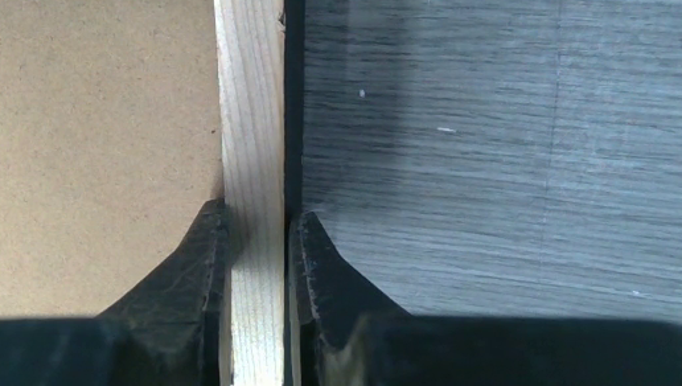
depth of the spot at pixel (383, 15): 13 cm
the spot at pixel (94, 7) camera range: 13 cm
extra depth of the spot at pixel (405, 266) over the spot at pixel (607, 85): 3 cm
